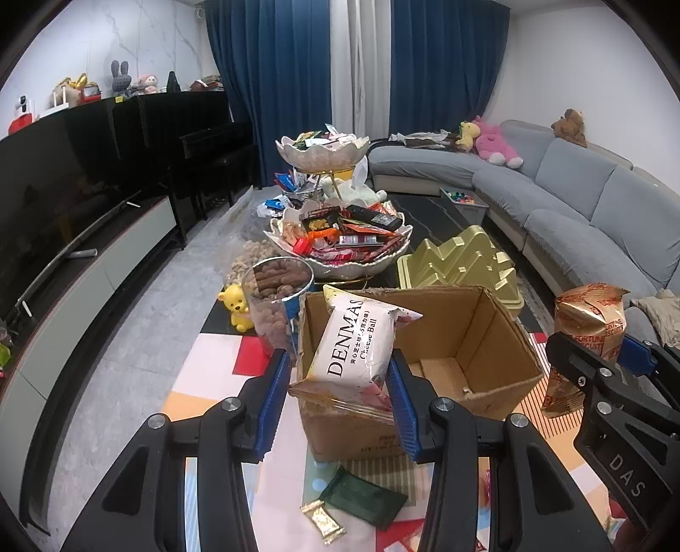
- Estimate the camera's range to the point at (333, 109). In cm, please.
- About 200.2 centimetres from the camera.
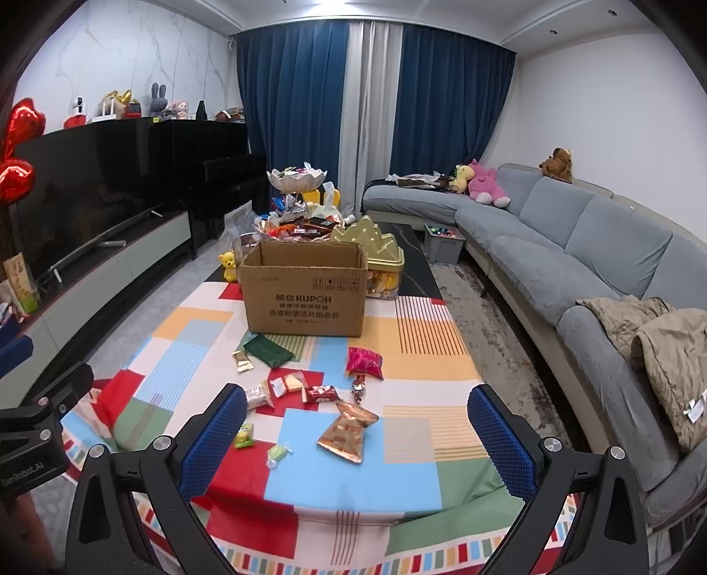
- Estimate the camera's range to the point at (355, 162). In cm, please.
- About 255.5 centimetres from the camera.
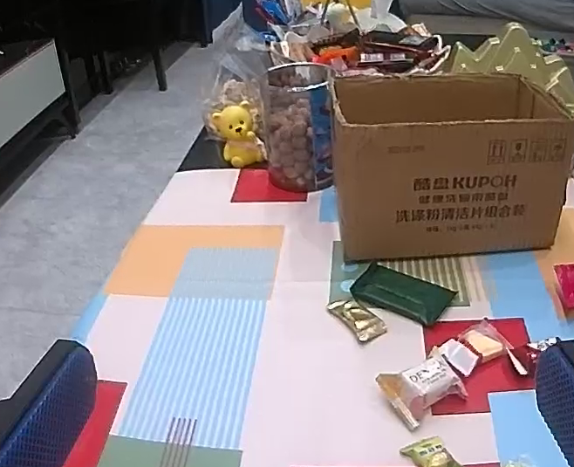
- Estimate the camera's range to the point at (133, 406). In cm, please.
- About 42.0 centimetres from the camera.
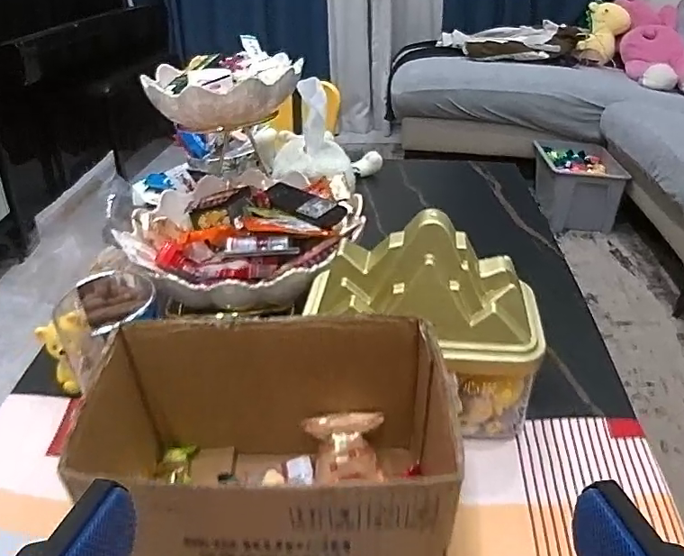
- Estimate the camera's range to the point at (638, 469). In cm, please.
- About 43.8 centimetres from the camera.
